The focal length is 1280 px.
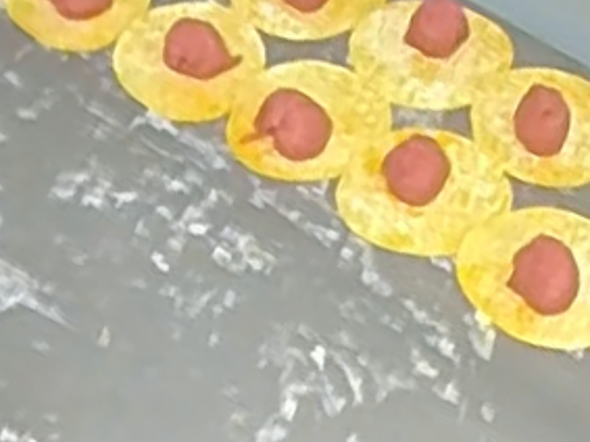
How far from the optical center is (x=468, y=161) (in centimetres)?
67.2

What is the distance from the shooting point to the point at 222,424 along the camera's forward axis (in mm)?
575

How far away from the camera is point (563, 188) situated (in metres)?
0.67

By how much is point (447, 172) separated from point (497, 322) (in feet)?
0.30

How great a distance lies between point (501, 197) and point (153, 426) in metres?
0.22

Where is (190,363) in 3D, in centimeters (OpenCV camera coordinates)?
(-4.9, 6.7, 59.4)

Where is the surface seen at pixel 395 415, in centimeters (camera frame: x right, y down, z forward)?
(4.6, 9.0, 58.2)

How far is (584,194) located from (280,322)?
7.09 inches

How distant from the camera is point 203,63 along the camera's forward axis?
697mm

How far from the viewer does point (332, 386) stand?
0.59m

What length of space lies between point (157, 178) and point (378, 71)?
14.2cm

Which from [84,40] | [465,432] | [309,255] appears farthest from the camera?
[84,40]

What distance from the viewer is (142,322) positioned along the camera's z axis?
1.993ft

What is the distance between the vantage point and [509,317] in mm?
616

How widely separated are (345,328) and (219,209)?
3.72 inches

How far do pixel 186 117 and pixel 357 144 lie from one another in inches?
3.65

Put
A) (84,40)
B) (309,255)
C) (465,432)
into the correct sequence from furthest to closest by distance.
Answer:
(84,40) > (309,255) > (465,432)

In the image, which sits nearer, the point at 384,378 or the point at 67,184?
the point at 384,378

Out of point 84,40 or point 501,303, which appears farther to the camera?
point 84,40

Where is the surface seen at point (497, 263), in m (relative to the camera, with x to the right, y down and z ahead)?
(0.101, 0.021, 0.633)

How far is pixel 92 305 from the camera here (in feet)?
2.01

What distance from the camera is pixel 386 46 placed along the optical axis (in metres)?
0.72

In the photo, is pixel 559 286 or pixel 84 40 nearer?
pixel 559 286
